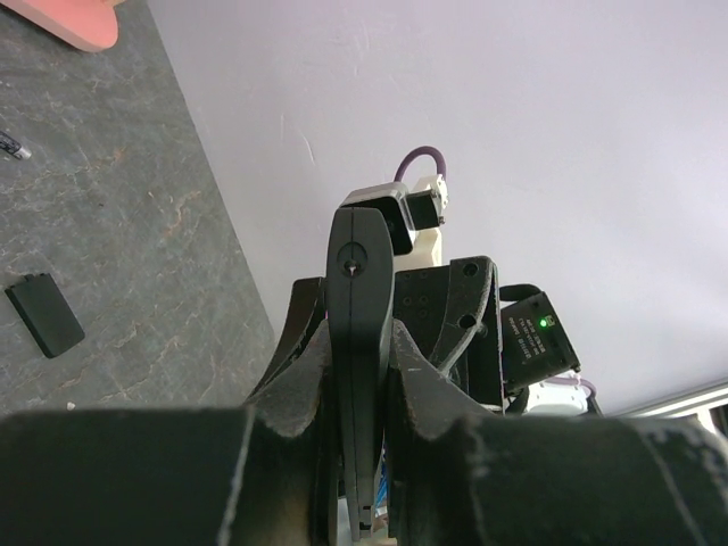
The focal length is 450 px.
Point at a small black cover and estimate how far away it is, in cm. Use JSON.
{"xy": [39, 302], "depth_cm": 31.6}
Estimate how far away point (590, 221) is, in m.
0.79
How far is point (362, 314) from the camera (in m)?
0.09
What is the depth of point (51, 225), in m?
0.36
